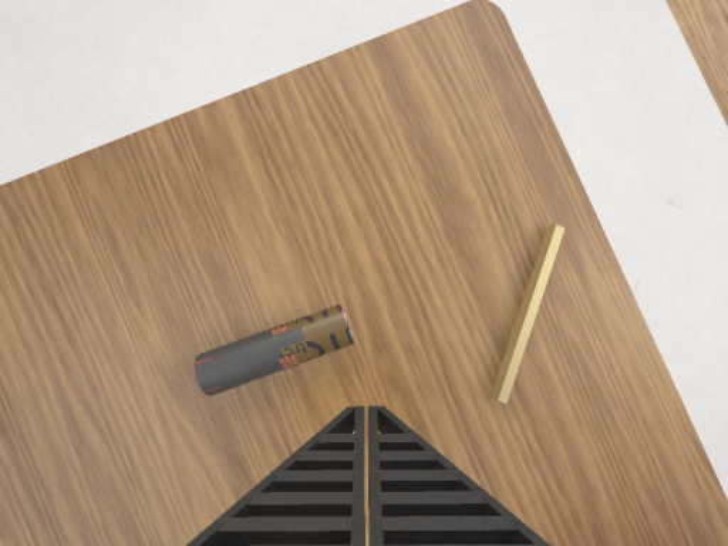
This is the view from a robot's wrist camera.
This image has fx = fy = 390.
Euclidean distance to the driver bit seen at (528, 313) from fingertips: 0.075 m.
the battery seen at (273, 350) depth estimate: 0.122 m.
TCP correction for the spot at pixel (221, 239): 0.051 m to the left, 0.017 m up.
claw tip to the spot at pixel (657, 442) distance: 0.120 m.
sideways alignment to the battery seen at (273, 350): 0.029 m to the left.
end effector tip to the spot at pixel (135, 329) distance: 0.092 m.
